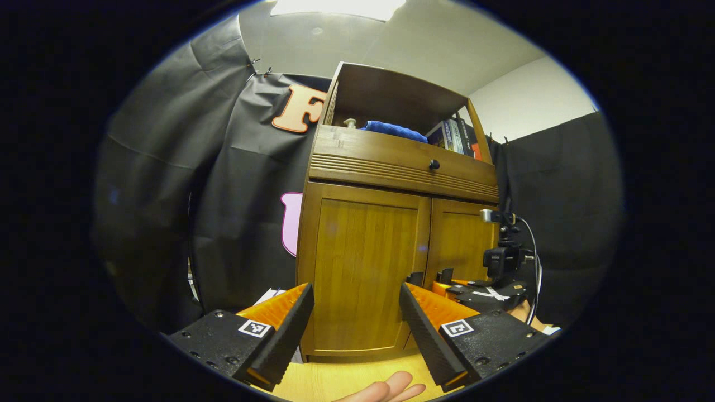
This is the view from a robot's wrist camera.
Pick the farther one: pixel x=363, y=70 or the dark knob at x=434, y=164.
Pixel x=363, y=70, it's more distant.
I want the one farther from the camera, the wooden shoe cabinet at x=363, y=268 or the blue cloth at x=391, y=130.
My answer is the blue cloth.
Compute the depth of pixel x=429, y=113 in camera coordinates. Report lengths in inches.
I'd say 26.9 in.
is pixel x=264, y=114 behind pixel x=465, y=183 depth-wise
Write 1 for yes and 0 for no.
1
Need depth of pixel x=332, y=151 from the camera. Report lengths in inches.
Roughly 14.0 in.
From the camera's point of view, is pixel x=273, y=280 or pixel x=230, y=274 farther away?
Pixel x=273, y=280, by depth.
